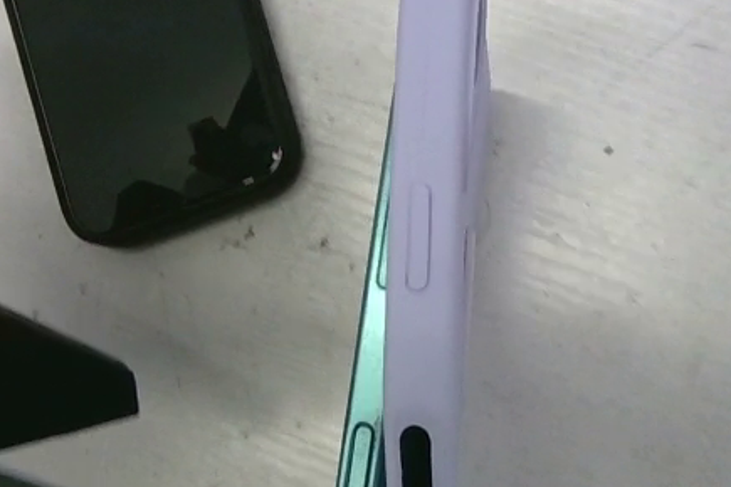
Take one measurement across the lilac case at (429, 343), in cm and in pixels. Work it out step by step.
Real span ≈ 1.2 cm
Endpoints: (386, 342), (466, 344)
Span in pixels = √((466 − 386)² + (344 − 342)²) = 80 px
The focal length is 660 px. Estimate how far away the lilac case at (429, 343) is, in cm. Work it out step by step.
Distance from the camera = focal length × real span ÷ span in pixels = 660 × 1.2 ÷ 80 = 9.9 cm
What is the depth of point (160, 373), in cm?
19.1
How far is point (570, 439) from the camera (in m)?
0.174
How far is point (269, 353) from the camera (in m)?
0.184
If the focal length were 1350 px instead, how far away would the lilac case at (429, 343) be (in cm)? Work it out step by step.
Distance from the camera = focal length × real span ÷ span in pixels = 1350 × 1.2 ÷ 80 = 20.2 cm
